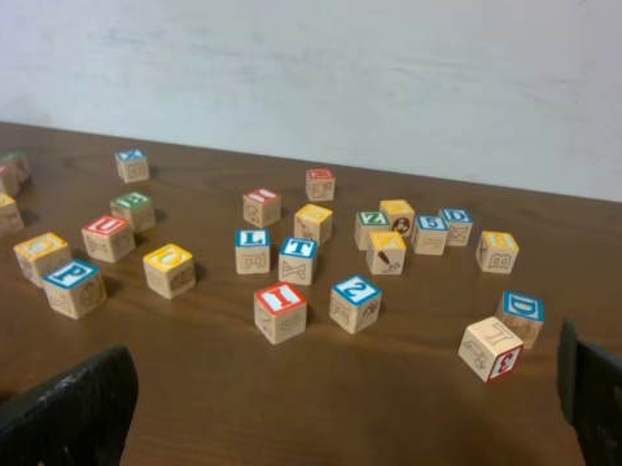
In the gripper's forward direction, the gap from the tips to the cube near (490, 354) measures 16 cm.
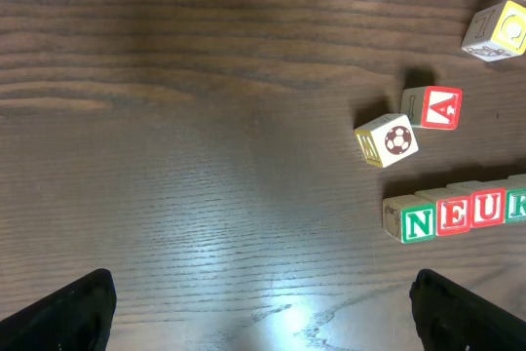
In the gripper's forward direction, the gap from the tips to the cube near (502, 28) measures 18 cm.
